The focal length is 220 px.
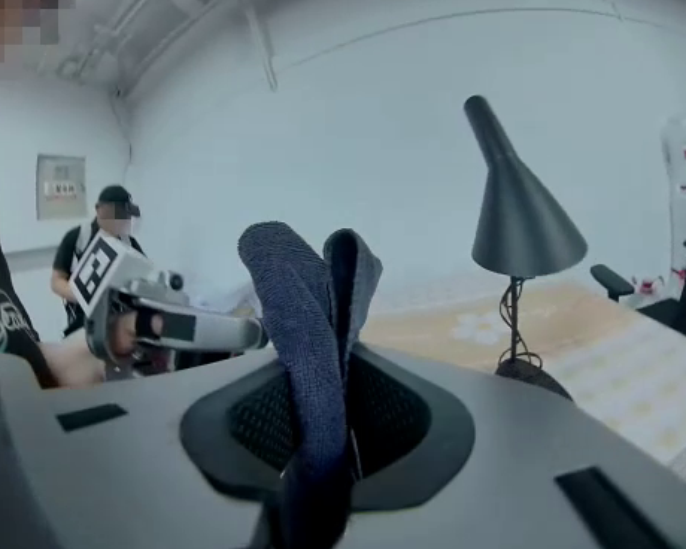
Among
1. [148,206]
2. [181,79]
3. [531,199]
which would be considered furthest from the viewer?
[148,206]

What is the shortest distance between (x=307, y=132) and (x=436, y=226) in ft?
2.938

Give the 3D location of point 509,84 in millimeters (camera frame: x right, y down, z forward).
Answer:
(899, -928, 766)

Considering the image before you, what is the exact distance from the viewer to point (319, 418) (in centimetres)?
8.5

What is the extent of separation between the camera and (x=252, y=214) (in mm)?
1358

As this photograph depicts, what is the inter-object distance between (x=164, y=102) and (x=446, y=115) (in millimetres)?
2408

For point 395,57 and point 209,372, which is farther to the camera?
point 395,57

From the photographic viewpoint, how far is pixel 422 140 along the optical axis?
0.987 m

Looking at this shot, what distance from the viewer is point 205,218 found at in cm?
148.7

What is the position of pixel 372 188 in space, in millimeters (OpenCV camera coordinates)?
(158, -446, 1120)

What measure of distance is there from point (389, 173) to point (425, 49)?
2.494ft

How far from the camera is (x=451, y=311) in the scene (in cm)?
72.6

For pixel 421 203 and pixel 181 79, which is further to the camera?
pixel 181 79

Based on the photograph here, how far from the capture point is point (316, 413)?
8.5 centimetres

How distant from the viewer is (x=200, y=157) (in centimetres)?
137.5

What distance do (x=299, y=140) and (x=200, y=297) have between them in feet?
4.821

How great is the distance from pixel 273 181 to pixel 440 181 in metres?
0.964

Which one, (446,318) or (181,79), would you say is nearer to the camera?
(446,318)

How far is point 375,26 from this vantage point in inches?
32.98

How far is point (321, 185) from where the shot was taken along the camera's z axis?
119.1cm

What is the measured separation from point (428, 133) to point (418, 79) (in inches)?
12.55

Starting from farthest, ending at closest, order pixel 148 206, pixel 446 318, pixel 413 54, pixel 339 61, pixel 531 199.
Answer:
pixel 148 206, pixel 339 61, pixel 413 54, pixel 446 318, pixel 531 199

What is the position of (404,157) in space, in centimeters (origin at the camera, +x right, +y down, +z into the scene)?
(32.7, -58.8, 103.4)
